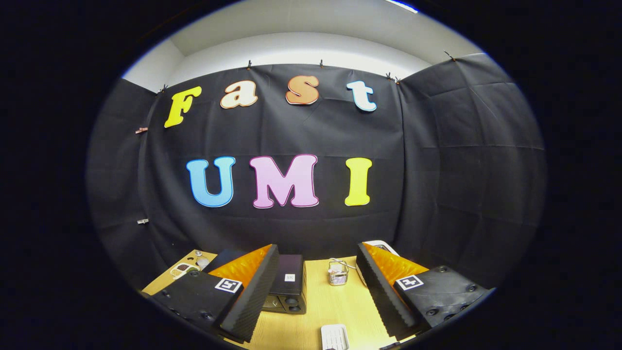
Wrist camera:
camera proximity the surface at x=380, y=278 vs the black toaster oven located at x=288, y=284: the surface at x=380, y=278
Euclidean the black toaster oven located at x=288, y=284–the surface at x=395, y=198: 923 mm
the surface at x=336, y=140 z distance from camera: 893 mm
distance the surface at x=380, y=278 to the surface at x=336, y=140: 887 mm
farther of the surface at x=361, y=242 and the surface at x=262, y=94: the surface at x=361, y=242
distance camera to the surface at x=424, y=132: 835 mm
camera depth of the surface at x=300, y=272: 417 mm
